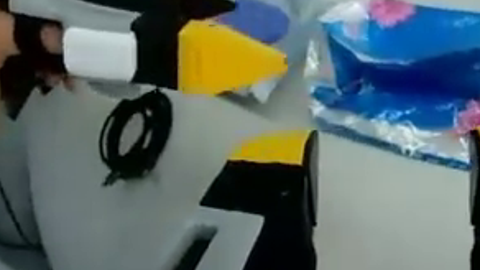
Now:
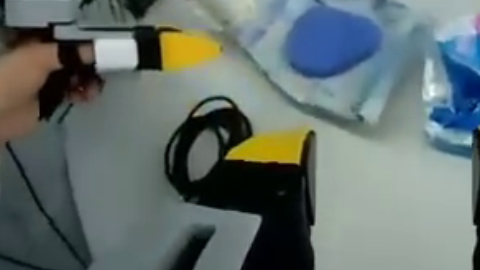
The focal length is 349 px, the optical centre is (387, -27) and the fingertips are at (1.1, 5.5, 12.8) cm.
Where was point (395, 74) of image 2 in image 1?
[292, 59]
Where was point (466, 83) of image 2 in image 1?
[348, 64]
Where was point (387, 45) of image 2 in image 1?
[291, 32]
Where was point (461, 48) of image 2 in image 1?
[348, 32]
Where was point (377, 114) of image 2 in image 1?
[267, 93]
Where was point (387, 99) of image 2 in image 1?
[279, 80]
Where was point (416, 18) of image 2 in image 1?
[317, 6]
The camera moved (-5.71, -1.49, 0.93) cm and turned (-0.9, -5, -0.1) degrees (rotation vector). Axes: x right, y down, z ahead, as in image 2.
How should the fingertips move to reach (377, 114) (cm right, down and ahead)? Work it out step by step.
Match in image 1: (267, 93)
Lens distortion: too large to triangulate
Depth by eye: about 21.9 cm
Right of the camera: about -0.7 cm
Down from the camera: about 9.4 cm
From the fingertips = (right, down, depth) - fingertips = (-0.7, 9.4, 21.9) - (1.1, 5.5, 12.8) = (-1.8, 3.9, 9.1) cm
Is that point where the fingertips would close? no
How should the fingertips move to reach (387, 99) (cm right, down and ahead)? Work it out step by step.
Match in image 1: (279, 80)
Lens distortion: too large to triangulate
Depth by eye: about 25.0 cm
Right of the camera: about 0.0 cm
Down from the camera: about 9.4 cm
From the fingertips = (right, down, depth) - fingertips = (0.0, 9.4, 25.0) - (1.1, 5.5, 12.8) = (-1.1, 3.9, 12.2) cm
Is that point where the fingertips would close? no
